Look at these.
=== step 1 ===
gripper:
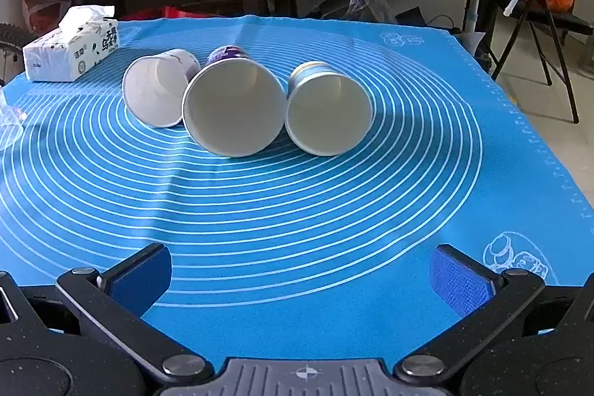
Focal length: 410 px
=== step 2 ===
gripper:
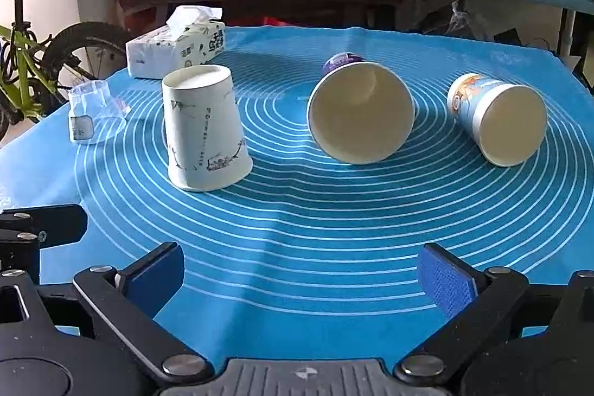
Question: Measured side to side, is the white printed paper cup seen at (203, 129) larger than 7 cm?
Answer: nope

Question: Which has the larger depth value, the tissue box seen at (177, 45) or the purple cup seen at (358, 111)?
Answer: the tissue box

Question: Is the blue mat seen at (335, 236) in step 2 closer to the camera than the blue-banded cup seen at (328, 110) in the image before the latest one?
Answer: yep

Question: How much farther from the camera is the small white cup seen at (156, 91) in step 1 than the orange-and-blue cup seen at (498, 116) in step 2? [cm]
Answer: 5.8 cm

